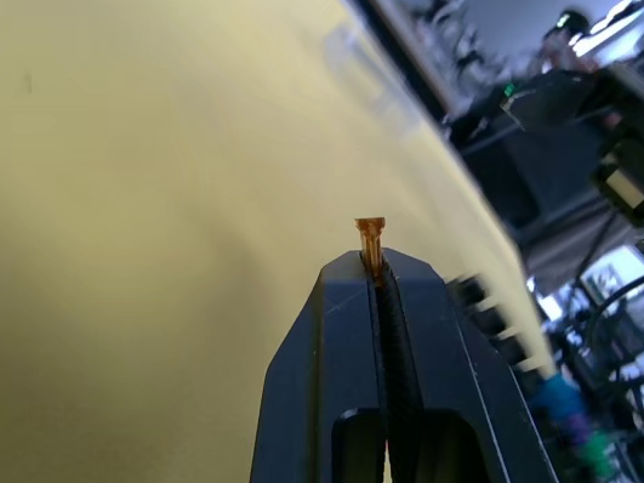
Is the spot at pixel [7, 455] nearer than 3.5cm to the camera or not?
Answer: No
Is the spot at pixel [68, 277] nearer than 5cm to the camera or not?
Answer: No
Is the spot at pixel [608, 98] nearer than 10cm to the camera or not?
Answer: No
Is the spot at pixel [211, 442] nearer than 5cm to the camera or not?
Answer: No
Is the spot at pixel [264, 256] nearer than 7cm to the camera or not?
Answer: No
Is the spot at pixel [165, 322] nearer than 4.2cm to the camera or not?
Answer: No
